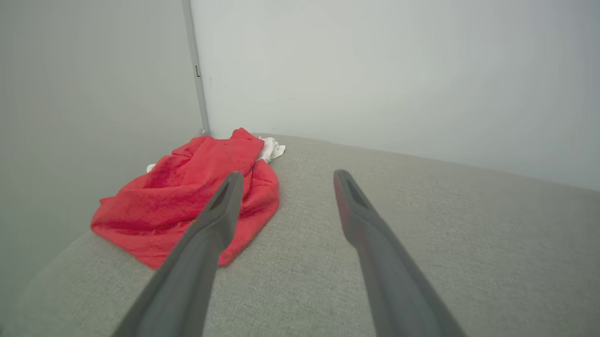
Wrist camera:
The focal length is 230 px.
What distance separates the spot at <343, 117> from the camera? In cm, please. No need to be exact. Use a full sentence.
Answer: The estimated depth of the spot at <343, 117> from the camera is 69 centimetres.
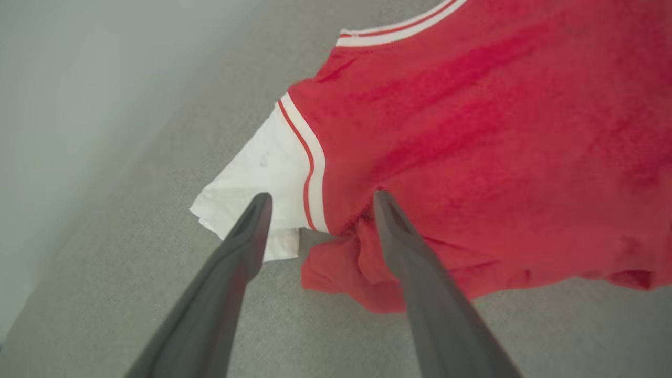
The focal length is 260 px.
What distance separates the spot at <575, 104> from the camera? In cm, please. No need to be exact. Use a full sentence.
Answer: The estimated depth of the spot at <575, 104> from the camera is 19 centimetres.
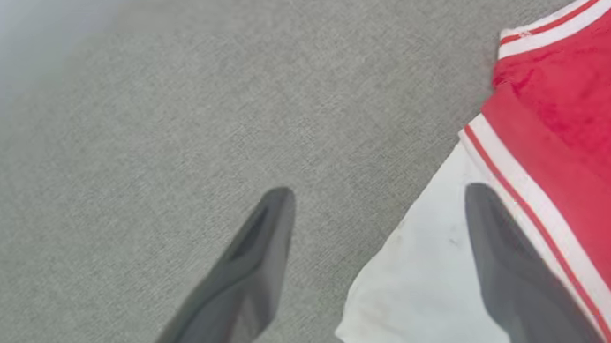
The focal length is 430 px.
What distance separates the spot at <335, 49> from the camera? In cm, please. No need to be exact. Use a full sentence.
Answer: The estimated depth of the spot at <335, 49> from the camera is 27 centimetres.
